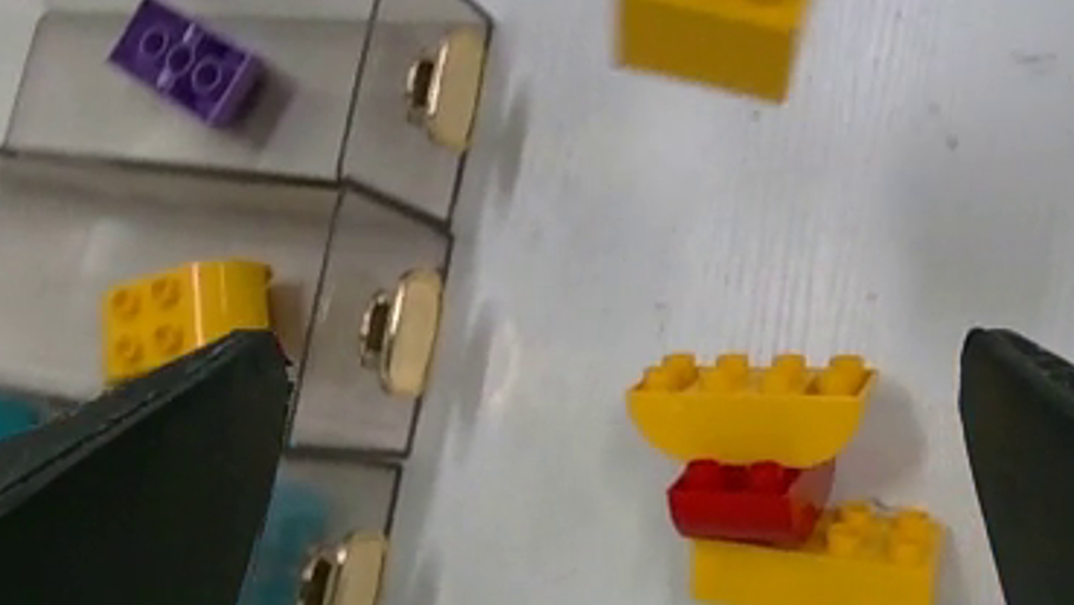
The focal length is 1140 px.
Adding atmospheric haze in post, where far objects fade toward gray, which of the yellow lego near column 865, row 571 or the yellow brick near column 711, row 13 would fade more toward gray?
the yellow lego
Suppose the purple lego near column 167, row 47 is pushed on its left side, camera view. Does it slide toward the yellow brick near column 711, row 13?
yes
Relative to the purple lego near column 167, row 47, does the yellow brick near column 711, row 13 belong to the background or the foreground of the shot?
the foreground
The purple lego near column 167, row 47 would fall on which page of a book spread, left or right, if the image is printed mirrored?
right
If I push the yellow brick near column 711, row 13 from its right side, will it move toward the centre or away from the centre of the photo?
toward the centre
